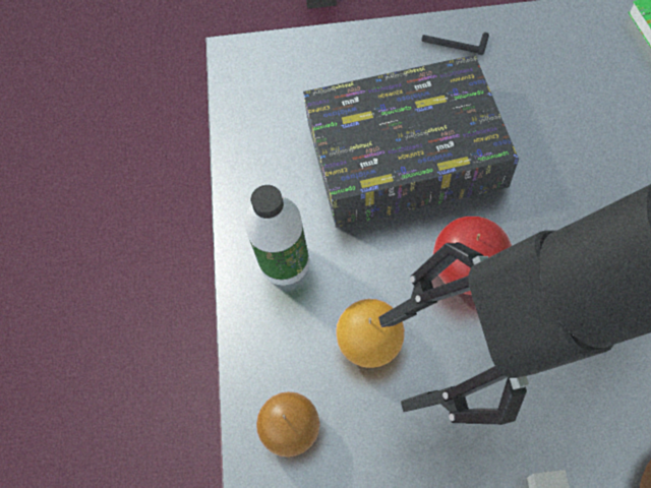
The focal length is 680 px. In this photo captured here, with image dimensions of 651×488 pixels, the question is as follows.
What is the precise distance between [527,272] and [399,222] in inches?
15.73

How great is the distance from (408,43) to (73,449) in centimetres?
115.6

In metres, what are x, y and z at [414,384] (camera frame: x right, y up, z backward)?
(0.092, -0.146, -0.704)

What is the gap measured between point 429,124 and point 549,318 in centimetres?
42.8

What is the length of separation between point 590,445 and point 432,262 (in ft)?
1.065

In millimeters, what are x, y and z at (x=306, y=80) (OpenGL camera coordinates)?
(-24, 212, -886)

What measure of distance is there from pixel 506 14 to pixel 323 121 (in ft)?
1.079

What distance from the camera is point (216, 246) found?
78.9 cm

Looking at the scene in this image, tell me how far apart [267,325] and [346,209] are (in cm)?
15.4

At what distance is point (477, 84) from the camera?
789 mm

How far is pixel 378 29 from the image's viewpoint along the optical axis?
3.005ft

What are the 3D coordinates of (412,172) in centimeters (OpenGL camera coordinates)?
(9.5, 7.9, -74.3)

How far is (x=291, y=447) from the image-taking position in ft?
2.104

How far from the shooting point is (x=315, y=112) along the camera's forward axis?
0.786m

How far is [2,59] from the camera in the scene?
6.656 ft

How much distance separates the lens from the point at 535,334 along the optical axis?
387 mm

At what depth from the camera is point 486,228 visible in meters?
0.694

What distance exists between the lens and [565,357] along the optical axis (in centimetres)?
38.0
